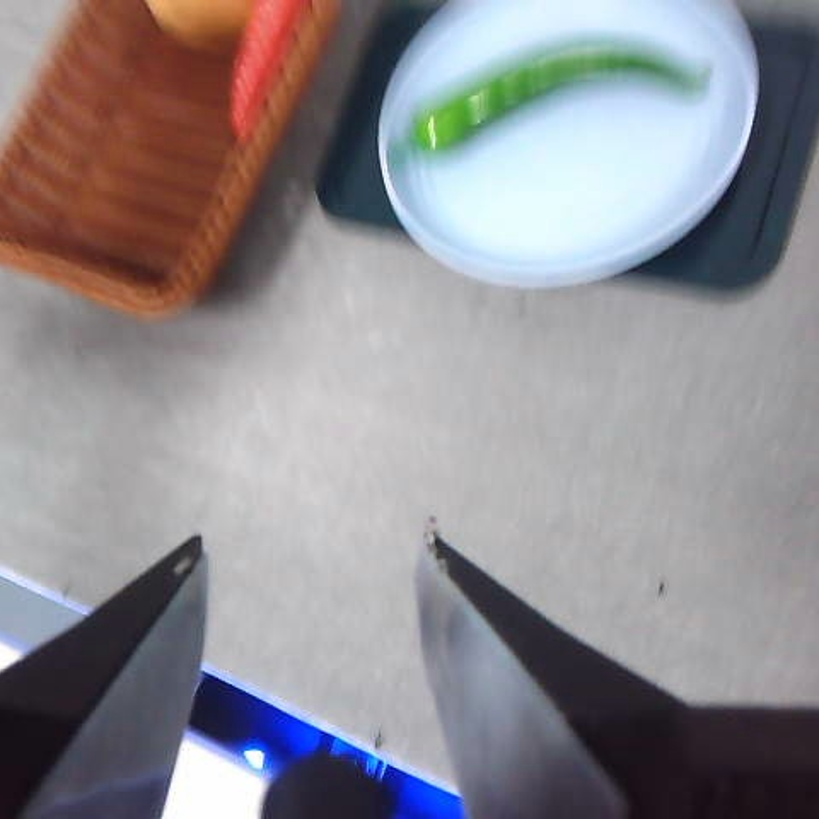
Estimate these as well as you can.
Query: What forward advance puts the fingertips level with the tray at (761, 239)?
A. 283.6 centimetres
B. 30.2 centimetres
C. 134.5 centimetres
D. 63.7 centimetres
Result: B. 30.2 centimetres
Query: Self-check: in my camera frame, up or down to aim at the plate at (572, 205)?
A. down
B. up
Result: B. up
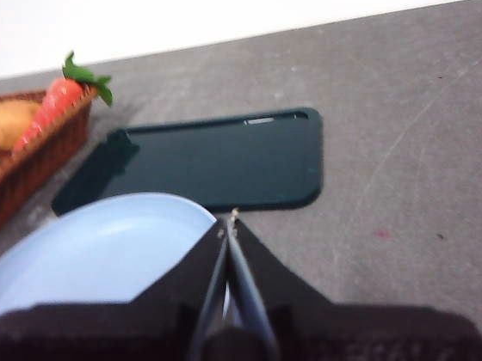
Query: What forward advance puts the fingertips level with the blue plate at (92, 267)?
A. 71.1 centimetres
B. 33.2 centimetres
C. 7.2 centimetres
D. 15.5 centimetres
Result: D. 15.5 centimetres
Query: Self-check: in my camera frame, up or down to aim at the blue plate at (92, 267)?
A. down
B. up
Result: A. down
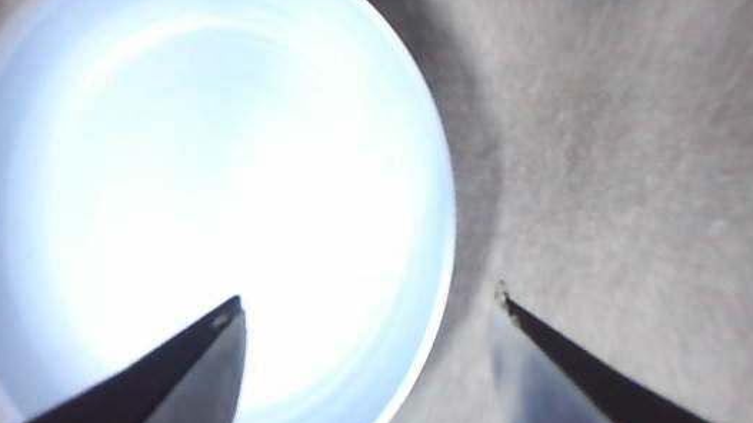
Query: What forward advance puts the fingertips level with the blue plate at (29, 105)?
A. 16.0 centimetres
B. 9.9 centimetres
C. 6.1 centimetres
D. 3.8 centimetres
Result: A. 16.0 centimetres
